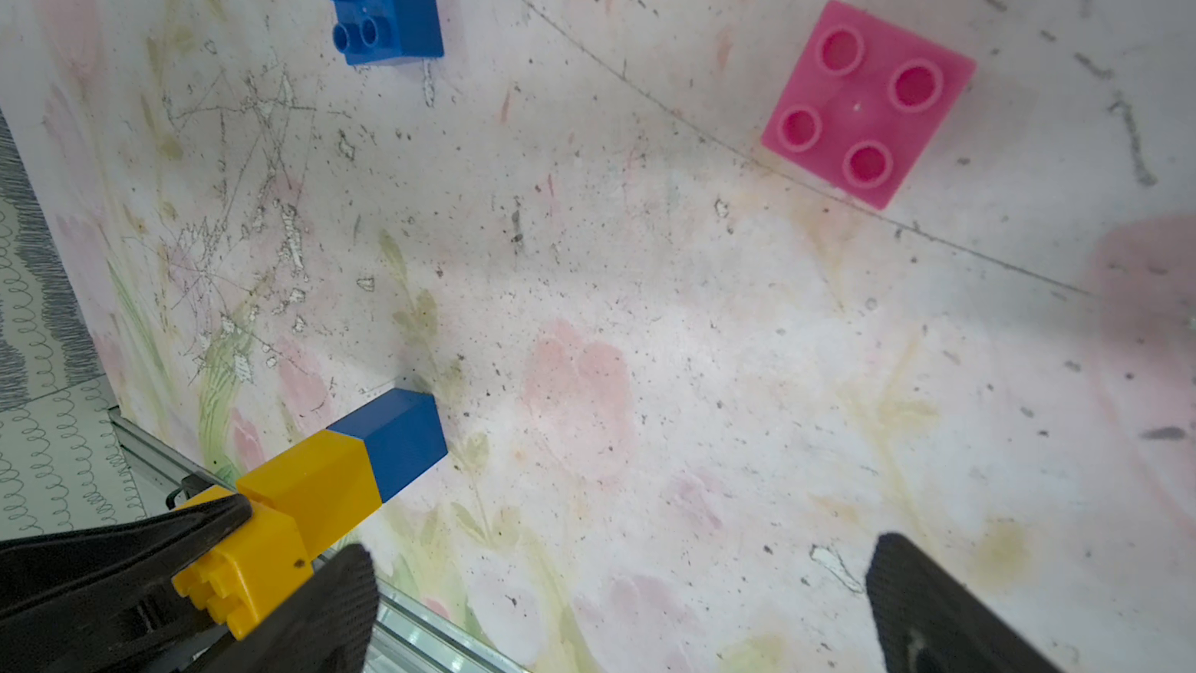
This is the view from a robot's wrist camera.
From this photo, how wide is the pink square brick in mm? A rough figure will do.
31 mm

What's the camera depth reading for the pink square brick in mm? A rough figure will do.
109 mm

